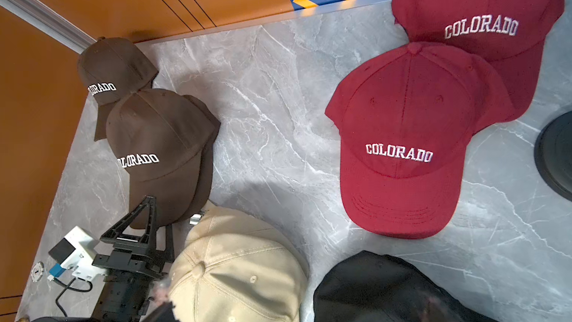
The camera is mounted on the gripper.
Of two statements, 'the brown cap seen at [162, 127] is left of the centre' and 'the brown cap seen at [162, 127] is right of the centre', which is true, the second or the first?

the first

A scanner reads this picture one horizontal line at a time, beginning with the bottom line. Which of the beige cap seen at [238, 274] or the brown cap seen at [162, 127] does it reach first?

the beige cap

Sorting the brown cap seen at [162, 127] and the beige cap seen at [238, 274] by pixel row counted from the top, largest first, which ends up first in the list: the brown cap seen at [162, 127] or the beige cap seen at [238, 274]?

the beige cap

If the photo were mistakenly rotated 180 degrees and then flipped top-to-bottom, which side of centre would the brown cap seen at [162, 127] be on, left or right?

right

